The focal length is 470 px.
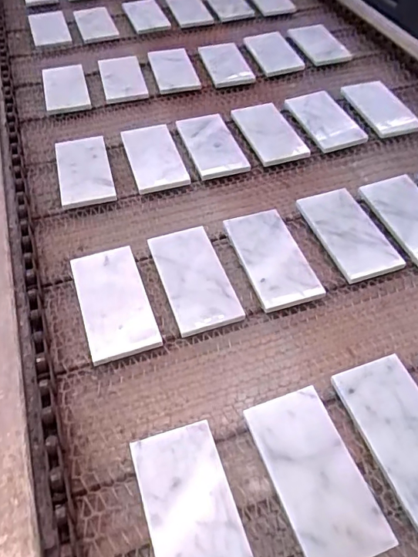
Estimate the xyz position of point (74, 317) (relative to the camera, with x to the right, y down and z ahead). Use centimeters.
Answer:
(-16.4, 4.7, 57.7)

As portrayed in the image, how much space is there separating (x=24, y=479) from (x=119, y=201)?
404mm

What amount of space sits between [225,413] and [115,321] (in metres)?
0.161

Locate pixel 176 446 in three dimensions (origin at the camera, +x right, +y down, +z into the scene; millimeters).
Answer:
(-31, 161, 458)

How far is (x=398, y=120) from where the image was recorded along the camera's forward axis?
835mm

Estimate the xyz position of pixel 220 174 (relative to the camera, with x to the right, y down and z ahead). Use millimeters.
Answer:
(18, -166, 755)

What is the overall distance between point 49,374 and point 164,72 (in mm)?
693

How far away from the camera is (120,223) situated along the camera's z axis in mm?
685

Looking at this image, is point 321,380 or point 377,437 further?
point 321,380

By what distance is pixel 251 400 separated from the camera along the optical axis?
51.0 cm

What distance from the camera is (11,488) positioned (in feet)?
1.446

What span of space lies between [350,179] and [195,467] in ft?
1.718

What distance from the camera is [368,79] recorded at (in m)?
0.966

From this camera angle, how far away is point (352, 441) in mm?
490

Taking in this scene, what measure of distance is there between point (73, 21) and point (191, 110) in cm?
51.5

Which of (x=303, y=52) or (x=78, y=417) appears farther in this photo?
(x=303, y=52)

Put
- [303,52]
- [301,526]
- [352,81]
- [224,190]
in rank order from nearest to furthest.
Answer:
[301,526], [224,190], [352,81], [303,52]

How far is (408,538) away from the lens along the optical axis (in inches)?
16.87

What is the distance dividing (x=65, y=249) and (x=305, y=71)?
2.149 feet

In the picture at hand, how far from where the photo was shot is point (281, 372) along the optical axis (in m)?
0.535

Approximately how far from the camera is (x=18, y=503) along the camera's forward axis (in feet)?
1.418

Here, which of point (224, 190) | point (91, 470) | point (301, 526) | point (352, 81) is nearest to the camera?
point (301, 526)

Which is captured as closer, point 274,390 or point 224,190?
point 274,390
